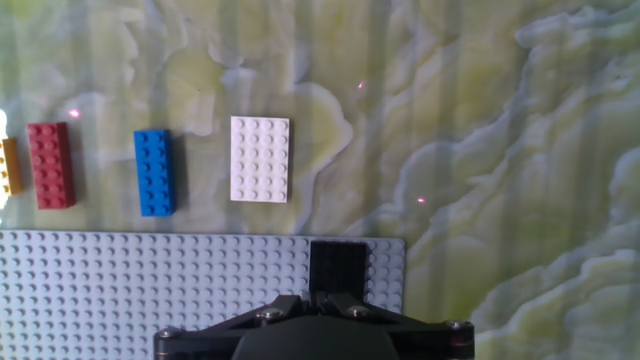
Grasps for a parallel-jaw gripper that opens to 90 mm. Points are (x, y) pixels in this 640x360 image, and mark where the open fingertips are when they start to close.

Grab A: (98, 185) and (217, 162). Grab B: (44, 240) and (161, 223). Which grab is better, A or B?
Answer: A

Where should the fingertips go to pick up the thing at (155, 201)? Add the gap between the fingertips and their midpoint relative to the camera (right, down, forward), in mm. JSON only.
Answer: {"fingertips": [[122, 172], [192, 171]], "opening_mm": 39, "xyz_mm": [-92, -2, 253]}

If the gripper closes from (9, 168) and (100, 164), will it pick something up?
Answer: No

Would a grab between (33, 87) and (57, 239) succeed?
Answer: Yes

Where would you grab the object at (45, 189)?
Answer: [[45, 105], [61, 222]]

